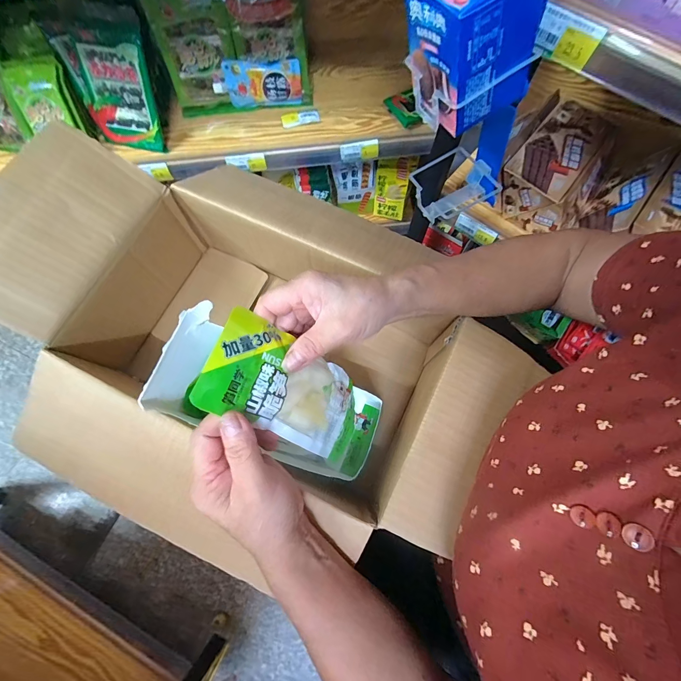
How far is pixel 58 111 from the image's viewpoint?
595 millimetres

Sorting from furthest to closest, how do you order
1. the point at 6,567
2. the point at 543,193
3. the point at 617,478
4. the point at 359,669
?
the point at 6,567 > the point at 543,193 > the point at 359,669 > the point at 617,478

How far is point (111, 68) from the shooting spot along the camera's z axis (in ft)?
1.901

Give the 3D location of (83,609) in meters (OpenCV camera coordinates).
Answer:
(-0.518, 0.542, 0.662)

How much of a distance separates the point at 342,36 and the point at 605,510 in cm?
95.7

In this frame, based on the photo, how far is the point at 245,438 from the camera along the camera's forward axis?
0.225m

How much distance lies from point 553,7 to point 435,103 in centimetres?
14.8

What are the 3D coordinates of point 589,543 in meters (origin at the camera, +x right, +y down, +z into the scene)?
(0.143, 0.117, 0.189)

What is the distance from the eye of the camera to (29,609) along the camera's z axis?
648 mm

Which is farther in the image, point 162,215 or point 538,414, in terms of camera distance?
point 162,215

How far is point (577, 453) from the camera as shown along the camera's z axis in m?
0.212

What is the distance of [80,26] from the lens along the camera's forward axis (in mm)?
548

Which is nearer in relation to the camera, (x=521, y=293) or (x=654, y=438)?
(x=654, y=438)

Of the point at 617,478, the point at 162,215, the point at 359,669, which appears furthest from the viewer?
the point at 162,215

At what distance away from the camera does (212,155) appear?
0.665m

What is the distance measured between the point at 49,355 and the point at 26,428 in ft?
0.256

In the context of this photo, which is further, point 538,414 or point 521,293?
point 521,293

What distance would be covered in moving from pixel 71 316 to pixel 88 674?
742 mm

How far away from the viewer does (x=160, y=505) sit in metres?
0.306

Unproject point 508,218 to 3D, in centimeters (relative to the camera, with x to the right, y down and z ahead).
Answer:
(30.3, -21.9, 59.2)

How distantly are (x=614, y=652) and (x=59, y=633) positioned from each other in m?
0.939

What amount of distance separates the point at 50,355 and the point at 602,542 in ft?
1.520

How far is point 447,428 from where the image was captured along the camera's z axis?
0.305m
